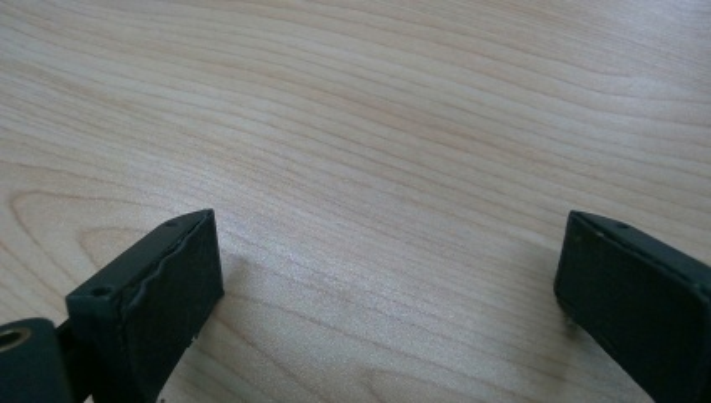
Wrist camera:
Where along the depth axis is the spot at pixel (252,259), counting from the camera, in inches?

4.0 inches

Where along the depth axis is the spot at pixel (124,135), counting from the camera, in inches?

4.7 inches

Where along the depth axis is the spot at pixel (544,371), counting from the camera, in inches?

3.4 inches

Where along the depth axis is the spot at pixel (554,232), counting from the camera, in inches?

4.1 inches

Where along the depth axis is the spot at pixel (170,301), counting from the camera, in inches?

2.6 inches

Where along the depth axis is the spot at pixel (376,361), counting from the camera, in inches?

3.5 inches

